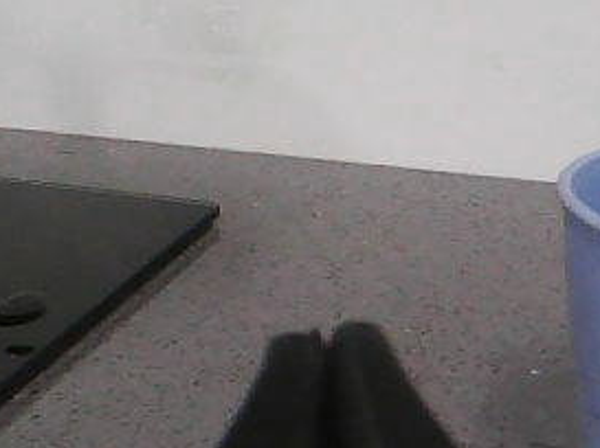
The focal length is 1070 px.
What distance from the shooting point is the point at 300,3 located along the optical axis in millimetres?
589

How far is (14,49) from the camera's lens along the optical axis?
65.7 centimetres

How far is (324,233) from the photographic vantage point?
1.665ft

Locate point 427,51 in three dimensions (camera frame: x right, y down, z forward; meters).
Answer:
(0.069, -0.093, 0.576)

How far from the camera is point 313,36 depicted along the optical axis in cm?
59.4

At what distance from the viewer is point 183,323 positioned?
0.426 metres

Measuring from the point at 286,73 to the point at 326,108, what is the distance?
0.030 meters

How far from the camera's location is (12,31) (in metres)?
0.653

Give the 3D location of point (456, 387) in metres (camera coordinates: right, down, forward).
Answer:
(0.054, 0.056, 0.377)

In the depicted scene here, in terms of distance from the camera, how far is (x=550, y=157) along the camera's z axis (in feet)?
1.889

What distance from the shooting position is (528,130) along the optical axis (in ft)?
1.884

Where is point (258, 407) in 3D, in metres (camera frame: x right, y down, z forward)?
(-0.003, 0.015, 0.092)

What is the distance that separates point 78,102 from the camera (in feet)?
2.154

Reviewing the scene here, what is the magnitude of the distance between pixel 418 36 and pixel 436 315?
0.200 meters

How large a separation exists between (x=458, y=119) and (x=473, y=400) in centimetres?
24.8
